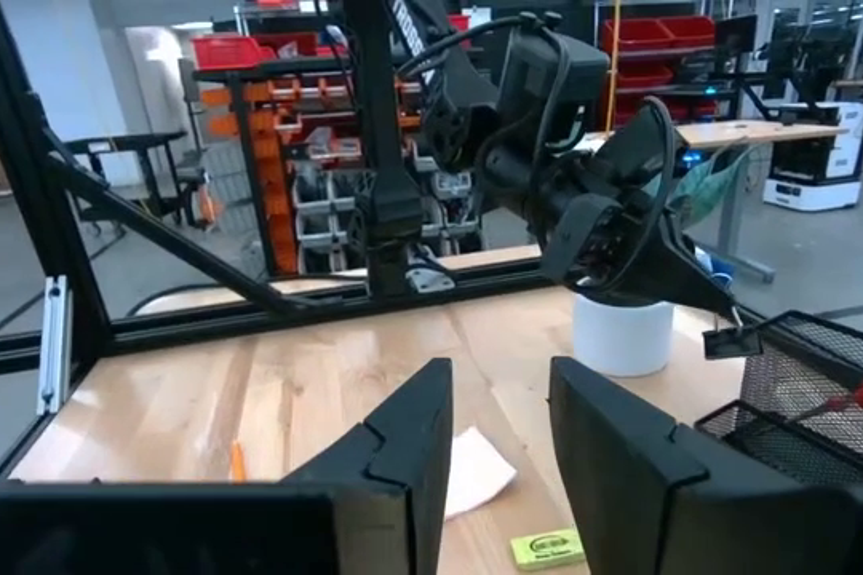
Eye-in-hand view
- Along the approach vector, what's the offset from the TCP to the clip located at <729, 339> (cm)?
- 23.5 centimetres.
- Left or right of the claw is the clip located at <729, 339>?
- Right.
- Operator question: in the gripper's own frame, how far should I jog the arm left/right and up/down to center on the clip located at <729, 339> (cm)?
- Right by 18.9 centimetres, down by 10.6 centimetres.
